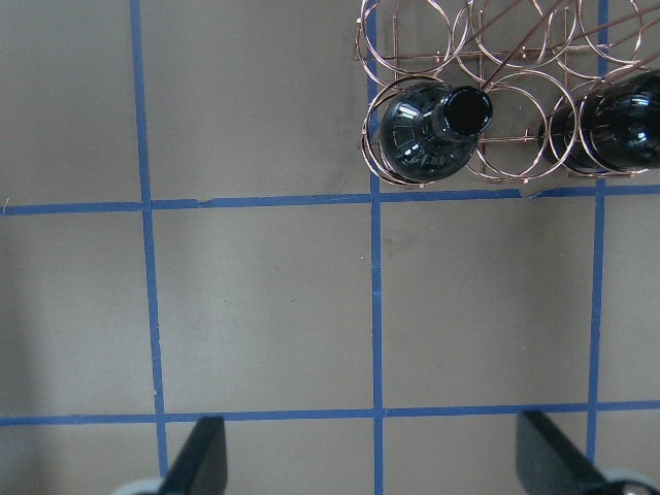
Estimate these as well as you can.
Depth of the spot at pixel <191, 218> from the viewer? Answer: 512 mm
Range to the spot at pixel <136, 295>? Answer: 523 mm
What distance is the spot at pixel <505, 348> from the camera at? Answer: 526 mm
